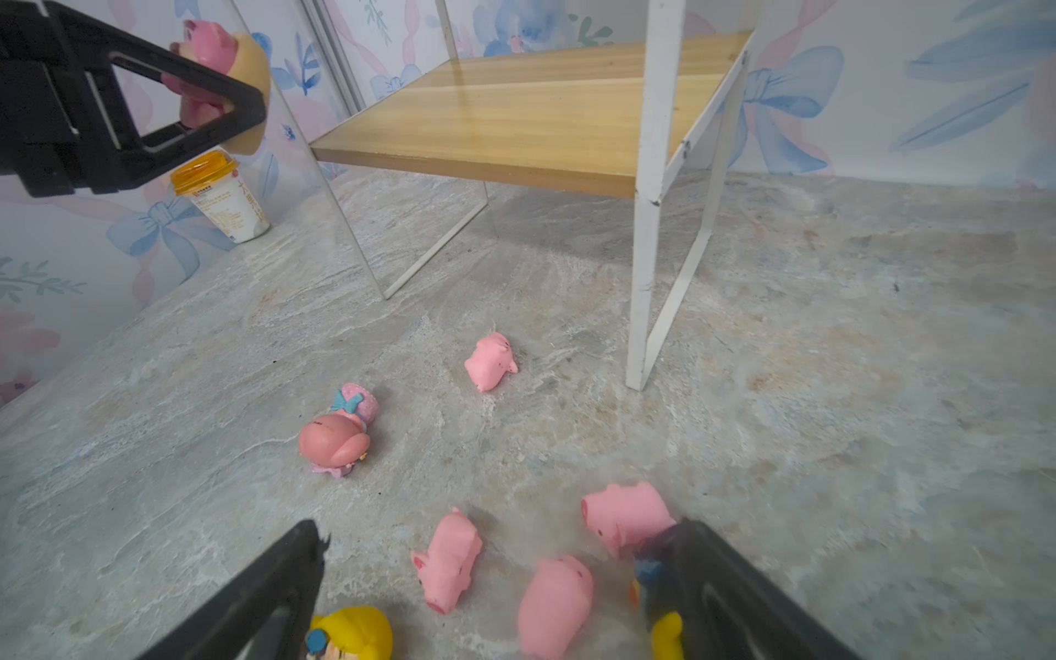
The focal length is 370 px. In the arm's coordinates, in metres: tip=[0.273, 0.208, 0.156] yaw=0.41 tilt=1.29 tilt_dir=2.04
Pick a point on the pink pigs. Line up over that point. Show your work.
Pink pigs: at (490, 361)
Where the gripper would land: (557, 639)
Offset right in the picture ≈ -0.036 m
Offset up in the picture ≈ 0.164 m
Picture right, in the arm's axes = (cos(yaw), sin(yaw)) = (cos(0.41), sin(0.41)) = (0.917, 0.399)
Picture up, in the arm's axes = (-sin(yaw), cos(yaw)) = (-0.399, 0.917)
Move = offset right · picture right + offset up · picture up = -0.036 · (0.917, 0.399) + 0.164 · (-0.399, 0.917) = (-0.098, 0.136) m
New position = tip + move = (0.273, 0.208) + (-0.098, 0.136) = (0.175, 0.344) m
Distance to move = √((-0.098)² + 0.136²) = 0.168 m
Lined up before the move (within 0.02 m)? 0.168 ≥ 0.02, so no
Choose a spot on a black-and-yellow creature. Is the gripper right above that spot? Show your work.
Black-and-yellow creature: at (666, 633)
Where the gripper would land: (557, 639)
Offset right in the picture ≈ 0.049 m
Offset up in the picture ≈ -0.002 m
Picture right, in the arm's axes = (cos(yaw), sin(yaw)) = (cos(0.41), sin(0.41)) = (0.917, 0.399)
Picture up, in the arm's axes = (-sin(yaw), cos(yaw)) = (-0.399, 0.917)
Move = offset right · picture right + offset up · picture up = 0.049 · (0.917, 0.399) + (-0.002) · (-0.399, 0.917) = (0.046, 0.018) m
New position = tip + move = (0.273, 0.208) + (0.046, 0.018) = (0.319, 0.226) m
Distance to move = √(0.046² + 0.018²) = 0.049 m
Lined up (within 0.02 m)? 0.049 ≥ 0.02, so no
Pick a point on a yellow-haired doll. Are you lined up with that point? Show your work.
Yellow-haired doll: at (350, 633)
Where the gripper would land: (557, 639)
Offset right in the picture ≈ -0.102 m
Offset up in the picture ≈ 0.003 m
Picture right, in the arm's axes = (cos(yaw), sin(yaw)) = (cos(0.41), sin(0.41)) = (0.917, 0.399)
Picture up, in the arm's axes = (-sin(yaw), cos(yaw)) = (-0.399, 0.917)
Move = offset right · picture right + offset up · picture up = -0.102 · (0.917, 0.399) + 0.003 · (-0.399, 0.917) = (-0.095, -0.038) m
New position = tip + move = (0.273, 0.208) + (-0.095, -0.038) = (0.178, 0.170) m
Distance to move = √((-0.095)² + (-0.038)²) = 0.102 m
Lined up (within 0.02 m)? 0.102 ≥ 0.02, so no
